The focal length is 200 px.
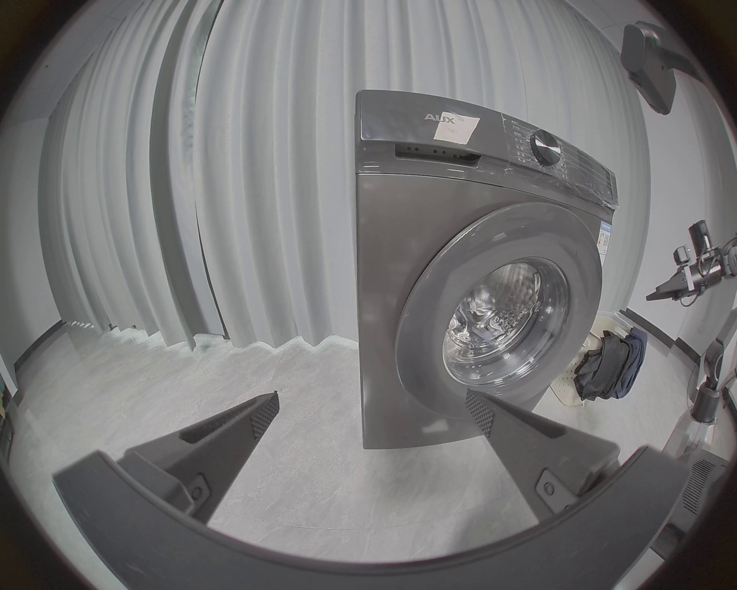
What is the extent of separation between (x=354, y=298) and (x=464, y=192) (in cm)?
69.9

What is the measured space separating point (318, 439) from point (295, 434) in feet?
0.275

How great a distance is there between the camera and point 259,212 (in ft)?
2.405

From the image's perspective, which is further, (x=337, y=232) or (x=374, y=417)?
(x=337, y=232)

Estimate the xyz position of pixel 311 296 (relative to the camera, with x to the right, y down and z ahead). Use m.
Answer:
(-0.260, 0.008, 0.897)

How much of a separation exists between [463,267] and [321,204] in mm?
672

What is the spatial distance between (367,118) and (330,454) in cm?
79.3

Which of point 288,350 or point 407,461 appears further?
point 288,350

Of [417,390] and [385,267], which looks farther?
[417,390]

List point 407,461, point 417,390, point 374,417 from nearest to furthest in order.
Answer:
point 417,390 < point 374,417 < point 407,461

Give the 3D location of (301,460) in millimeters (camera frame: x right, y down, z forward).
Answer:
(-204, 511, 487)

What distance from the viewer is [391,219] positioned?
0.855 ft

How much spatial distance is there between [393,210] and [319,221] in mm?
627

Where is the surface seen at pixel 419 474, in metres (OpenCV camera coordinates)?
(0.151, 0.526, 0.452)

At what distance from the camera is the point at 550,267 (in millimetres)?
285

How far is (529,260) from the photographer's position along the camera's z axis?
27.9cm

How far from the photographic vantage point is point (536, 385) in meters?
0.370

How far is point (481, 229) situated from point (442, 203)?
64mm

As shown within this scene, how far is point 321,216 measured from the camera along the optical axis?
77.7 centimetres

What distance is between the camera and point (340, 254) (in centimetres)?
82.6

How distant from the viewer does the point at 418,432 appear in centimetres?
47.9

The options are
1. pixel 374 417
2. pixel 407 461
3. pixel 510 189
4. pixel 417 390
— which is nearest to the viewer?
pixel 510 189

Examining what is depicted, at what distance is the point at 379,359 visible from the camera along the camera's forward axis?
1.176ft
